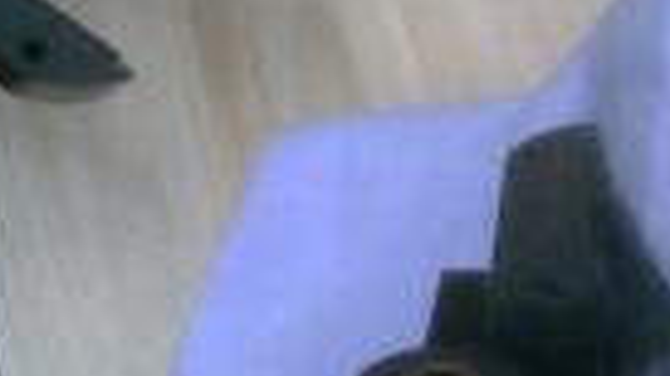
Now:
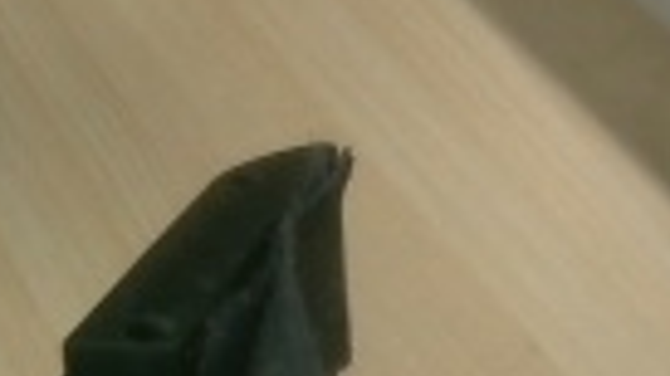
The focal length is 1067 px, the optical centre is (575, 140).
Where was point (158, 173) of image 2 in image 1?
out of view
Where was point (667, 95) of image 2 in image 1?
out of view
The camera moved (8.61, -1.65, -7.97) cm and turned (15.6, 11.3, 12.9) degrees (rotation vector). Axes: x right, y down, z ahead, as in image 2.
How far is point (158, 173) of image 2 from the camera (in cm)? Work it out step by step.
In image 1: out of view, so can't triangulate
Depth ≈ 26.1 cm
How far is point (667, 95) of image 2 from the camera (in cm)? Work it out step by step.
In image 1: out of view, so can't triangulate
Depth ≈ 25.0 cm
